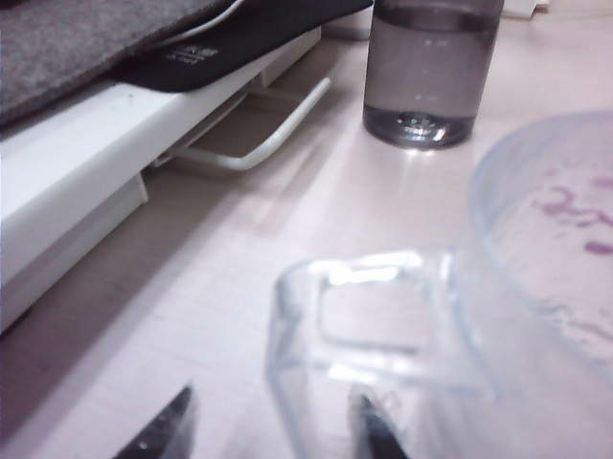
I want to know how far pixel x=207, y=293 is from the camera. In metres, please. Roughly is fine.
~0.17 metres
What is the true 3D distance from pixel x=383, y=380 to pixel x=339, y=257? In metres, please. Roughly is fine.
~0.06 metres
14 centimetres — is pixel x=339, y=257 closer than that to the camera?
No
